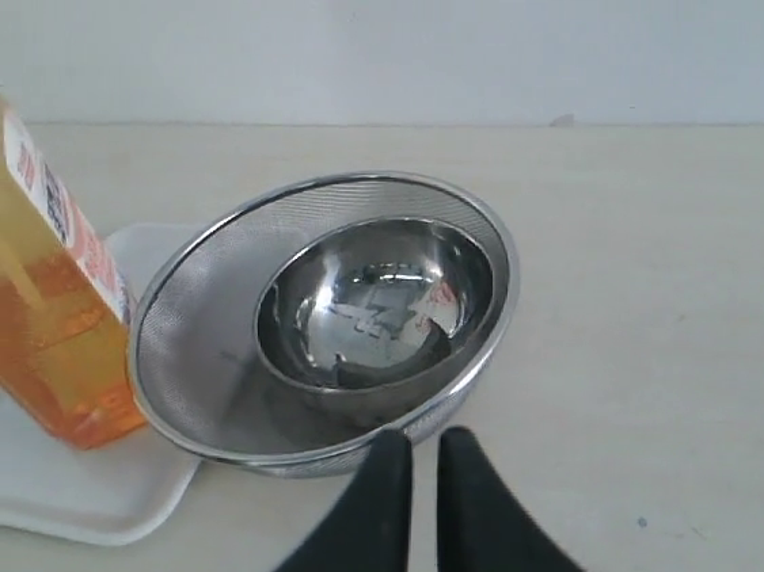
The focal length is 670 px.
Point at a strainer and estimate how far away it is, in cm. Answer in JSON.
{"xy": [206, 386], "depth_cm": 41.6}
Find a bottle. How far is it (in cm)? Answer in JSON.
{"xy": [64, 298], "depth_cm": 35.6}
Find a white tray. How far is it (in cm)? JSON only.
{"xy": [110, 495], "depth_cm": 40.1}
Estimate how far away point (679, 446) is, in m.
0.361
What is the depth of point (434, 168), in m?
0.591
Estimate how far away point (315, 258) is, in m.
0.430
